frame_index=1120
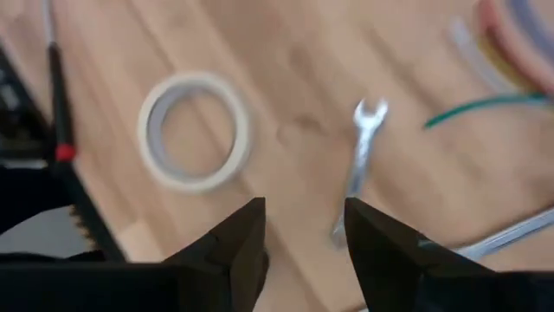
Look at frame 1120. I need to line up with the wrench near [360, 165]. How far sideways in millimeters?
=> 55 right
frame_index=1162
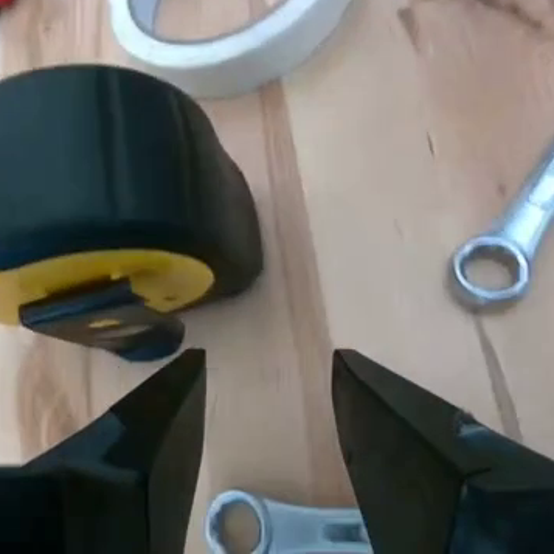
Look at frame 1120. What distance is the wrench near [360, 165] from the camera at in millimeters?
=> 225
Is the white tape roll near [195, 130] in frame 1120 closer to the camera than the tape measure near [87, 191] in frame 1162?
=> nope
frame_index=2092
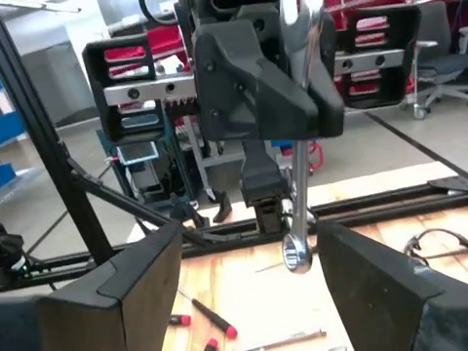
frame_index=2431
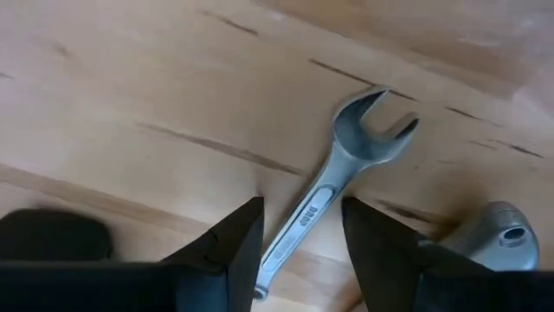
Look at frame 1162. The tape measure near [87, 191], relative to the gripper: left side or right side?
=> left
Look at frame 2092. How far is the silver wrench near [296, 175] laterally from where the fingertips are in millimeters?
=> 22 right
